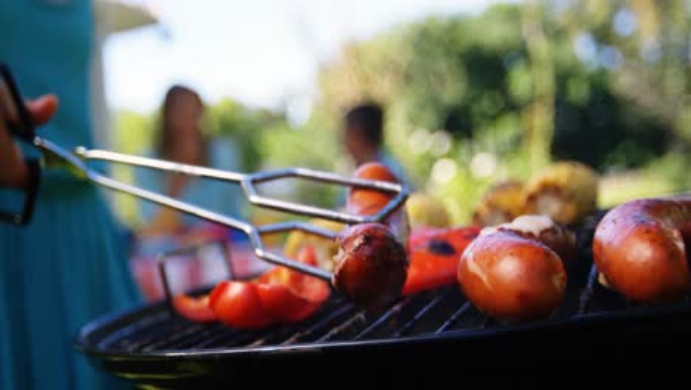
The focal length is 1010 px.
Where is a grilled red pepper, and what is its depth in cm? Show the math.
Pixel: (260, 299)
Edges: (177, 312), (328, 285)
Size in the image = √((328 − 177)² + (312 − 285)²) = 153 px
Actual size ≈ 12.0 cm
Distance from the camera = focal length × actual size ÷ size in the image = 1010 × 12.0 ÷ 153 = 79.2 cm
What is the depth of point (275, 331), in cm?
81.5
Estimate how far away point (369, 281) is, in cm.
67.9
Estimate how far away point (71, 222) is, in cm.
110.3
